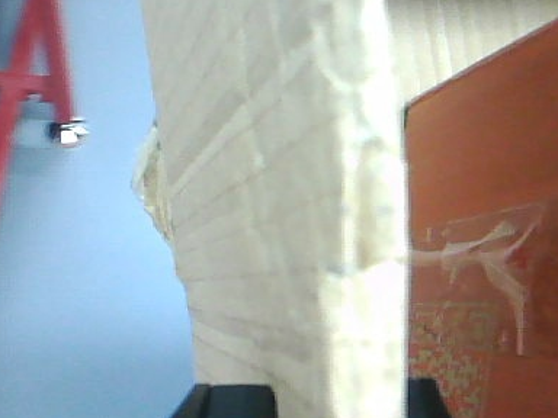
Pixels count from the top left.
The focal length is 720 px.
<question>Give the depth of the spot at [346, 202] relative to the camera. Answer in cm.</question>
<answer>About 8.2 centimetres.</answer>
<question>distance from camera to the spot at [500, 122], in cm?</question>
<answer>Approximately 21.8 centimetres.</answer>
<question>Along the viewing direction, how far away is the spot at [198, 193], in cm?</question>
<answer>It's 16.6 centimetres away.</answer>
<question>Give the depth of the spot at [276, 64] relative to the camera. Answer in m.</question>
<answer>The depth is 0.100 metres.</answer>
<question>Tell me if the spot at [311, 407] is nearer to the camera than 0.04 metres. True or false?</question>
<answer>false</answer>
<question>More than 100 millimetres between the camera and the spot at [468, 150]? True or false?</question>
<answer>true</answer>
